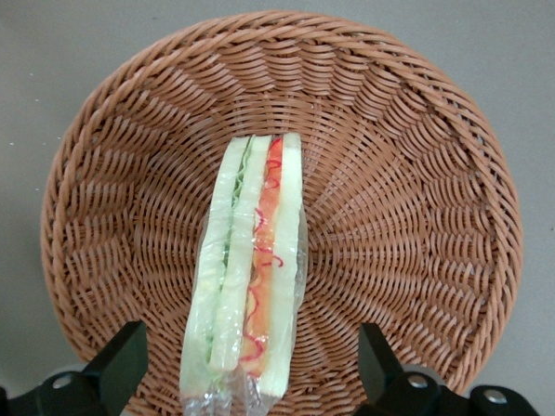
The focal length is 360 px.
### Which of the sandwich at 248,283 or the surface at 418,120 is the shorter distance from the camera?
The sandwich at 248,283.

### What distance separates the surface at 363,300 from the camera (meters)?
About 0.265m.

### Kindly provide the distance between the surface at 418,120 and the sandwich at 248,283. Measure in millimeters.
About 138mm.

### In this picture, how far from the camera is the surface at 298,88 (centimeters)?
About 23.7cm.

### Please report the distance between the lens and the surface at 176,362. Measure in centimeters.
About 27.3cm.

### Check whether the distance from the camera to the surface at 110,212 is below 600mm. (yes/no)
Yes.

